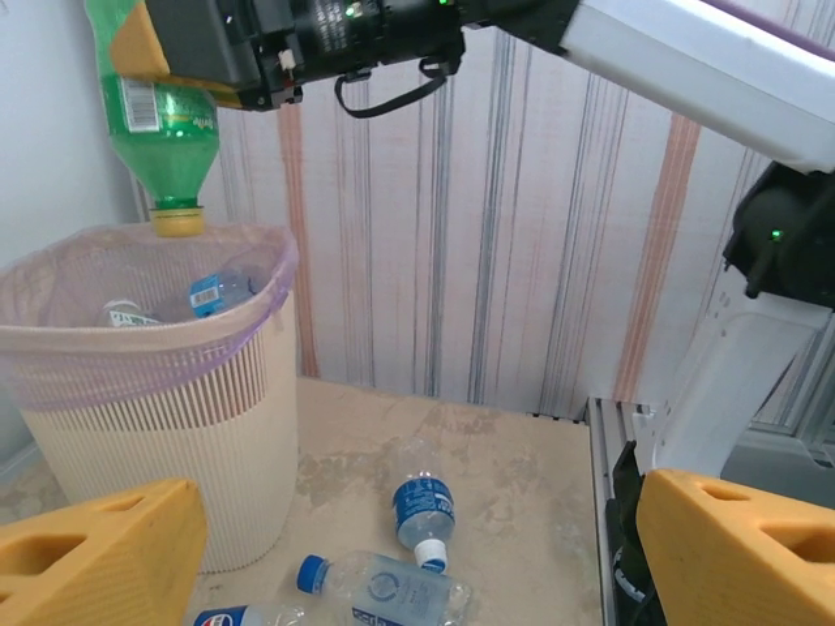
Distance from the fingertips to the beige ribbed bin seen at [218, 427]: 0.38 m.
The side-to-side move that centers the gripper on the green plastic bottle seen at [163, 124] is 0.14 m left.
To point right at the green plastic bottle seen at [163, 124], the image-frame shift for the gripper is up.
